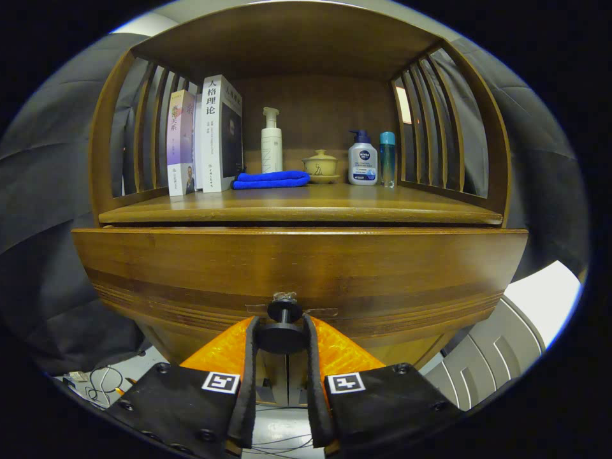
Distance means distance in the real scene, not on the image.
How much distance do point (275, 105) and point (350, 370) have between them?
577 mm

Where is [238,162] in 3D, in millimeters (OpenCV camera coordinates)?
(-142, -167, 409)

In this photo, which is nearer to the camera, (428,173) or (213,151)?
(213,151)

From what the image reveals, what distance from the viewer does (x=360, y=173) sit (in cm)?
40.9

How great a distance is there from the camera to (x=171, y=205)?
0.200m

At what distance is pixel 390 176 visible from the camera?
16.42 inches

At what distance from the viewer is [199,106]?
0.942ft

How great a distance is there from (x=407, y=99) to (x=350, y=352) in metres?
0.542

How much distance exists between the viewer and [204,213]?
6.70 inches

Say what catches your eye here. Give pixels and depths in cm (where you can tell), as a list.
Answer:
- worktop (301,205)
- black drawer knob (282,336): 11.1 cm

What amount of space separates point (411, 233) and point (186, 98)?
0.418 metres

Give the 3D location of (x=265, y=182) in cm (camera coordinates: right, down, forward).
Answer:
(-6.8, -9.4, 34.5)

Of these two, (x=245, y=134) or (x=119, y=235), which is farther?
(x=245, y=134)

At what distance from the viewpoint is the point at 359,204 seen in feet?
0.668

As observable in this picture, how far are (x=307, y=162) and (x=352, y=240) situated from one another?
320 mm

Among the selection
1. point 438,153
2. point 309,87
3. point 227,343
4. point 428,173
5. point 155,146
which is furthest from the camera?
point 309,87

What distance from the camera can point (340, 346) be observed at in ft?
0.313

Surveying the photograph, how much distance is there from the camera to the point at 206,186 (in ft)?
1.037
